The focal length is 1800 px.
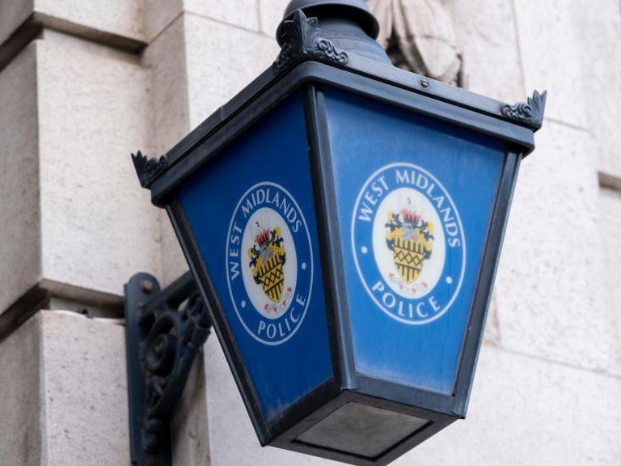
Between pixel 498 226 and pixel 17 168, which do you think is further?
pixel 17 168

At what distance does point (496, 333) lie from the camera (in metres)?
3.94

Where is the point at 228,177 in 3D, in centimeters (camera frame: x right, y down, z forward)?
(-14, -9, 307)

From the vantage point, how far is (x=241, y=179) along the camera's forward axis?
9.99ft

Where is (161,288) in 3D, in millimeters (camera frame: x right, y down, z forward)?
(-301, 112, 3639)

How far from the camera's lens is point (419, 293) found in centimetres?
291

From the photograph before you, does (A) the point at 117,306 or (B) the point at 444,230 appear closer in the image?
(B) the point at 444,230

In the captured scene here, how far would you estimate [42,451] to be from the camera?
3360 mm

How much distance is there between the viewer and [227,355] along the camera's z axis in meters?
3.03

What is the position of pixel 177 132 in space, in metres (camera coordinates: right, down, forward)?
(-0.27, -0.21, 3.72)

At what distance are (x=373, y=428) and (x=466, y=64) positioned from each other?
1528 mm

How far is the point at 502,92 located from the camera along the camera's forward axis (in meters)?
4.33

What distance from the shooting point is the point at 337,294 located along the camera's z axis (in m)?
2.80

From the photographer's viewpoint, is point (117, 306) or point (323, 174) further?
point (117, 306)

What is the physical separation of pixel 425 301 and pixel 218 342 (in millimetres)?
680

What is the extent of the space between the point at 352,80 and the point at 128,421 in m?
0.93

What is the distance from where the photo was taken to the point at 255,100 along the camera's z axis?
3014 millimetres

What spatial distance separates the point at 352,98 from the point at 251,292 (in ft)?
1.19

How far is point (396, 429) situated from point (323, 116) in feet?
1.72

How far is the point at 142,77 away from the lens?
3898mm

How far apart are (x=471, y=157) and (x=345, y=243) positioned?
13.7 inches
